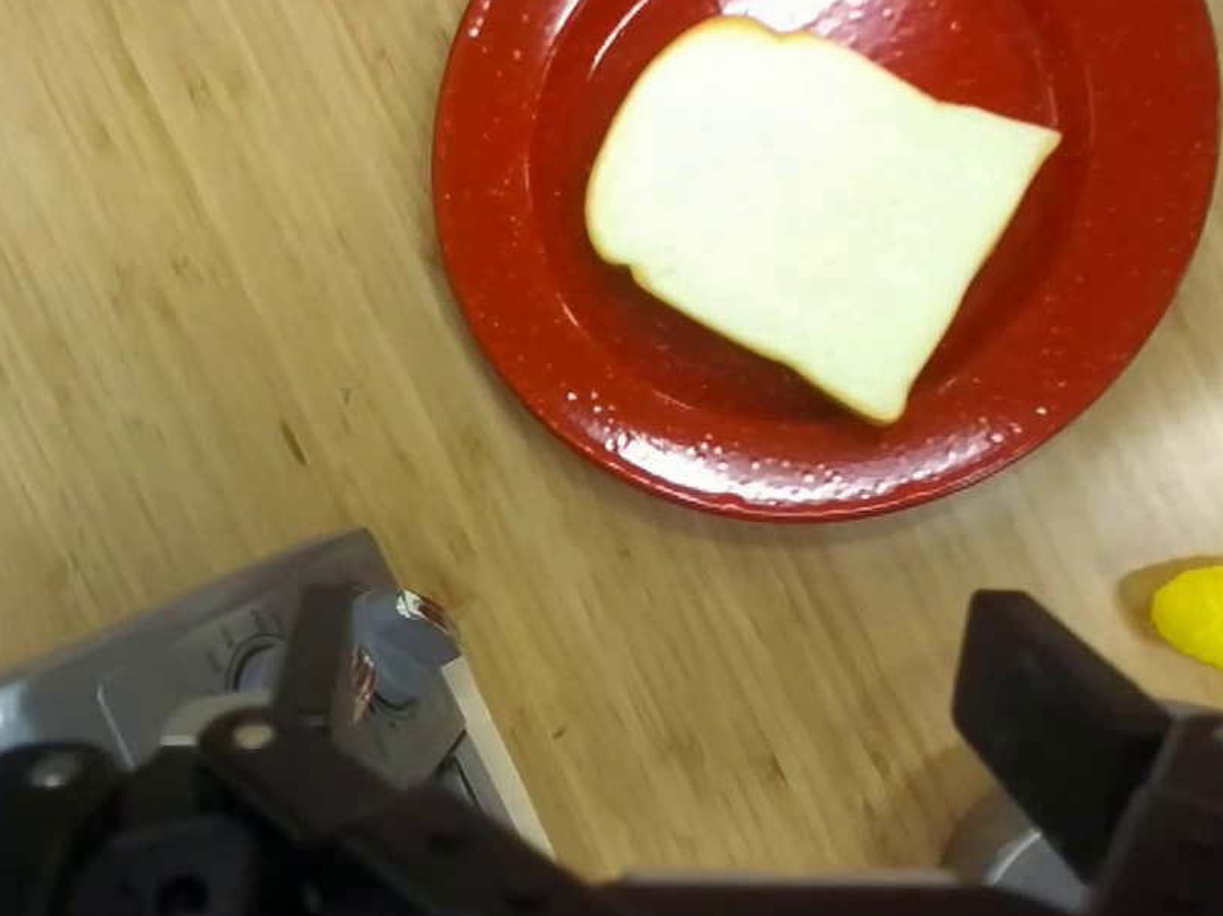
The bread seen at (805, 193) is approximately 0.133 metres in width.
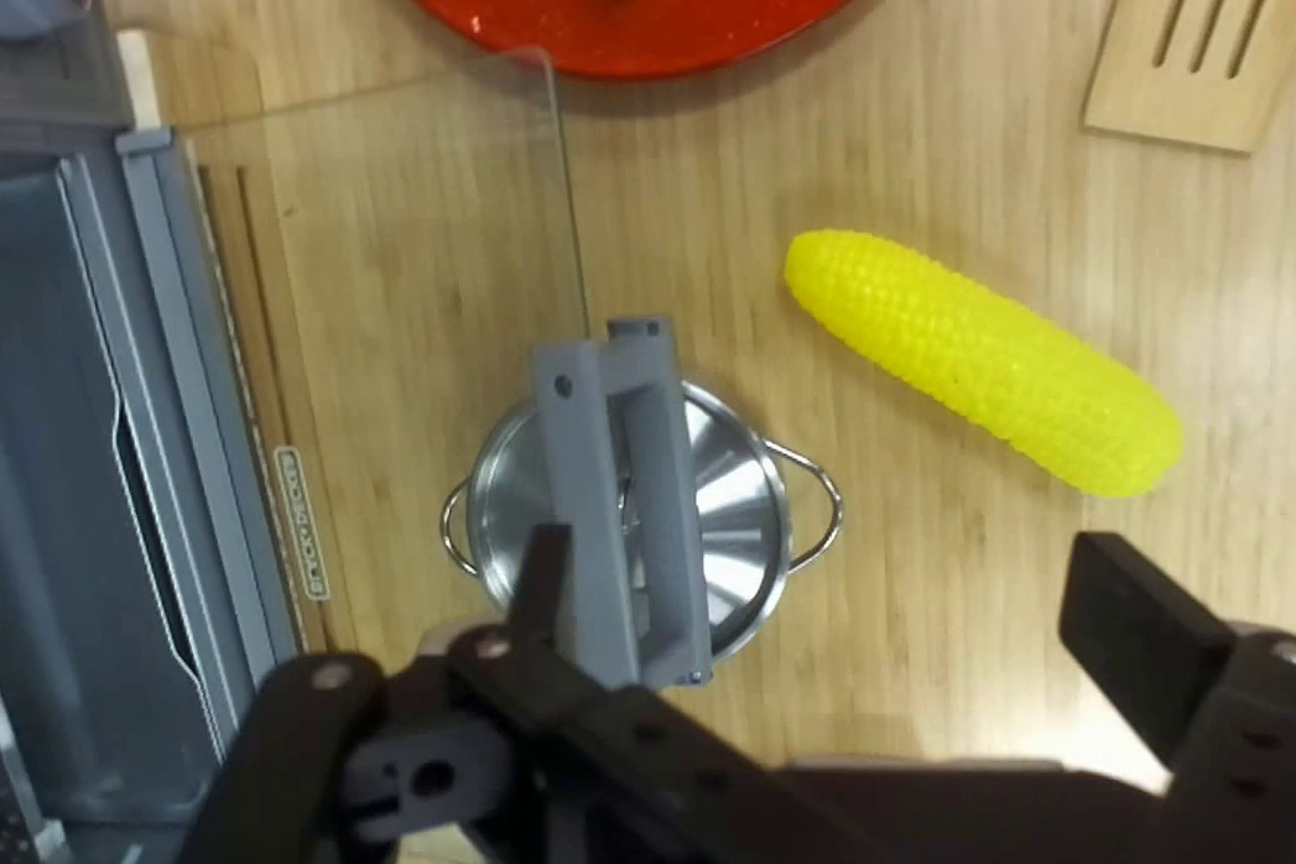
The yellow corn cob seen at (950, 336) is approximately 0.042 metres in width.
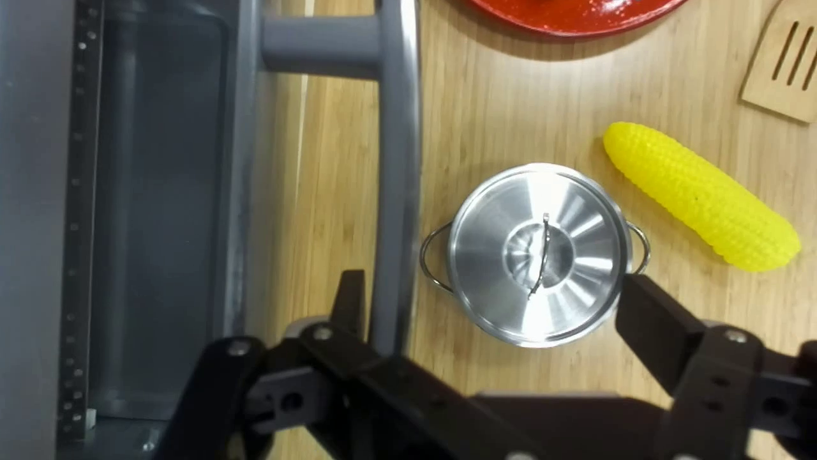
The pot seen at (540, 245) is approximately 0.122 metres in width.
